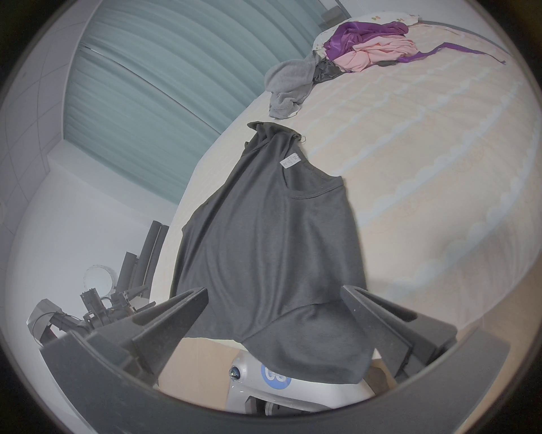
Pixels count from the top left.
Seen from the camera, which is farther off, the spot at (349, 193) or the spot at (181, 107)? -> spot at (181, 107)
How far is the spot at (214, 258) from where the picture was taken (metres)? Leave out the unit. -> 0.294
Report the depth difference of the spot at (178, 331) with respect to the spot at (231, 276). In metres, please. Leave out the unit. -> -0.175
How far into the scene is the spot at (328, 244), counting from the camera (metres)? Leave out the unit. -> 0.148
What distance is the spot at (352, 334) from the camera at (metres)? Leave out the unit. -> 0.092
